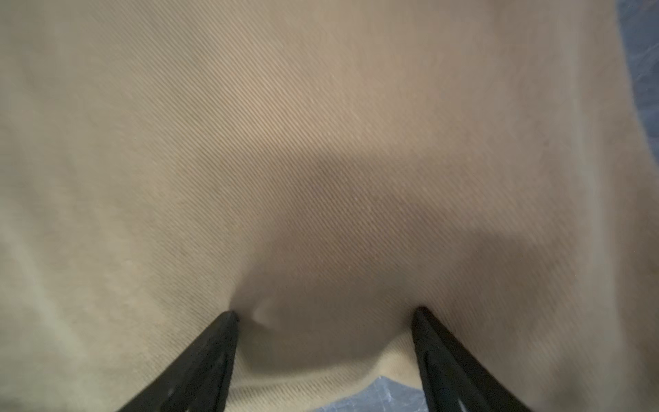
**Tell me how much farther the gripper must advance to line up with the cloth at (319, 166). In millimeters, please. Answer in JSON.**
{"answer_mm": 20}

